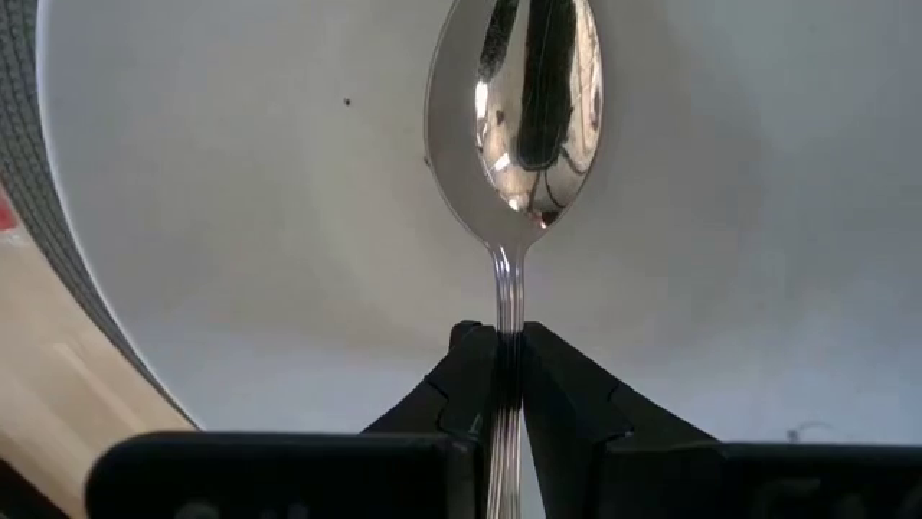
Query: Required end-effector translation to the spoon @ x=513, y=103? (Unit: inches)
Result: right: 0.0 in, up: 2.1 in, forward: 0.5 in
